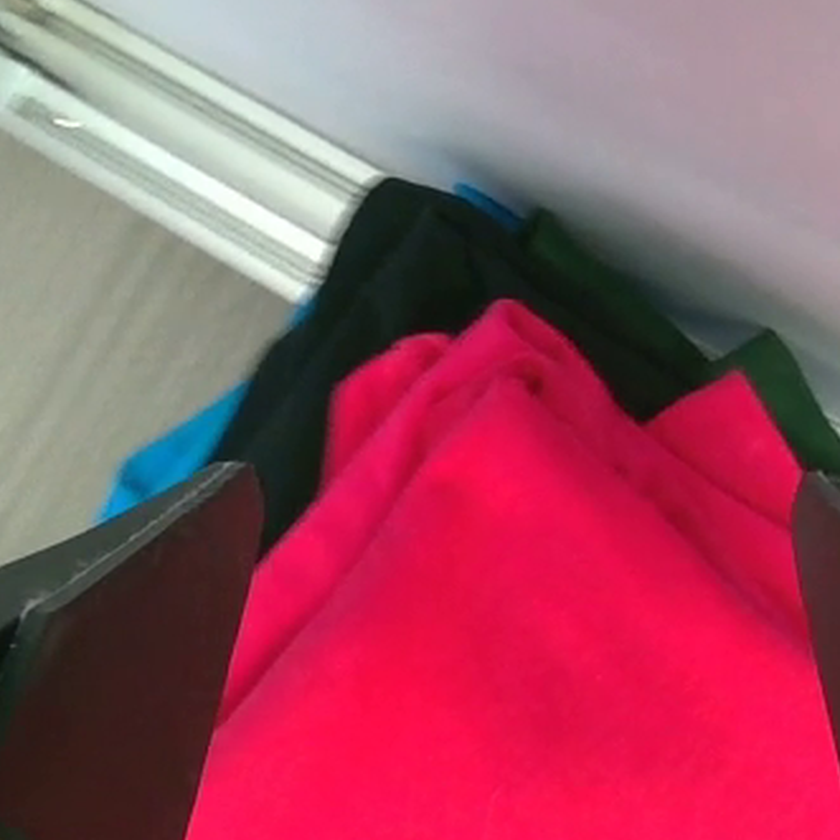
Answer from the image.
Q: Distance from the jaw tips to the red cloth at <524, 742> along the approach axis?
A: 0.6 cm
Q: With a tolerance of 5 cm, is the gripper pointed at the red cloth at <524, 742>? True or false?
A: False
